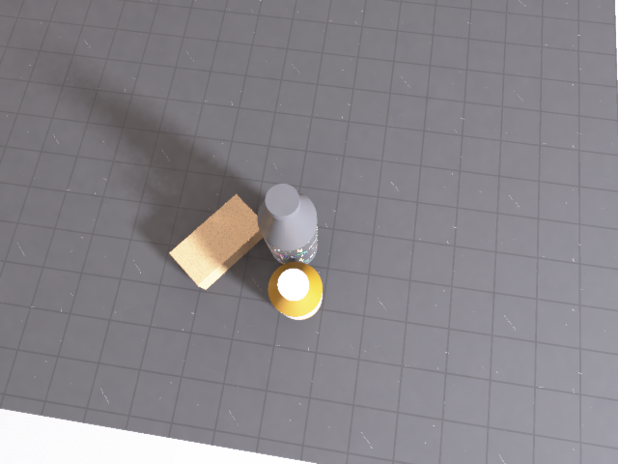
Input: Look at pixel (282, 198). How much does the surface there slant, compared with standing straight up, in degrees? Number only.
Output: 90
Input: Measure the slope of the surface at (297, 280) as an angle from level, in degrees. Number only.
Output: 0
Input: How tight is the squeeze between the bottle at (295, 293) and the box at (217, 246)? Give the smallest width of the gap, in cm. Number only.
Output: 5.9
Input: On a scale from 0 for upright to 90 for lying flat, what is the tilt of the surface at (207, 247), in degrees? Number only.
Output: 90
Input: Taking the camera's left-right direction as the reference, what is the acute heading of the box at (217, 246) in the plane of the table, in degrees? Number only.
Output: 44
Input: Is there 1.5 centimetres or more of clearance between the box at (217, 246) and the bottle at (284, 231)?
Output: No.
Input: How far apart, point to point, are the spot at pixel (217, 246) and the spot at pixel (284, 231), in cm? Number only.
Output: 14.6
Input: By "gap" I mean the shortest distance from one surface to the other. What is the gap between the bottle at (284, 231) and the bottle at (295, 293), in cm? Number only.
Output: 0.7
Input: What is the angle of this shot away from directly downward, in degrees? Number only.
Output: 14
